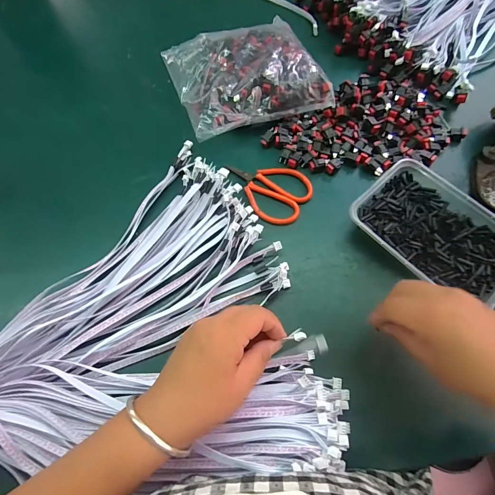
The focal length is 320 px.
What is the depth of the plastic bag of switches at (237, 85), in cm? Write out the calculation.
Edges: (179, 99), (317, 62)
Physical size ≈ 20.1 cm
Apparent size = √((317 − 179)² + (99 − 62)²) = 143 px
Distance = focal length × physical size / apparent size = 320 × 20.1 / 143 = 45.0 cm
